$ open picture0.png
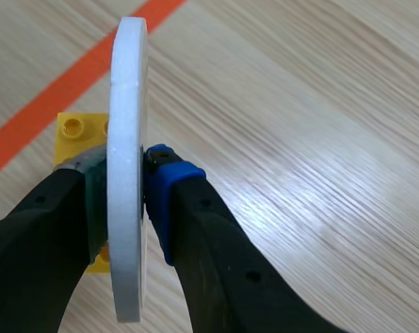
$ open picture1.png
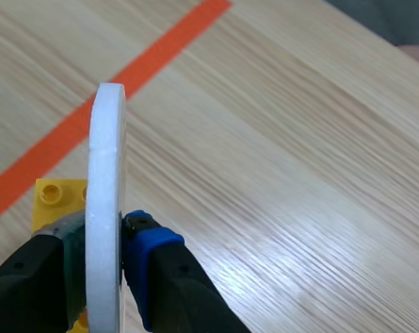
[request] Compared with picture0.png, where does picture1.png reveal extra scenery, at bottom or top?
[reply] top
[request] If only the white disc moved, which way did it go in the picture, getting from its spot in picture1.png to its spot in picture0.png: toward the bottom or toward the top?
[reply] toward the top
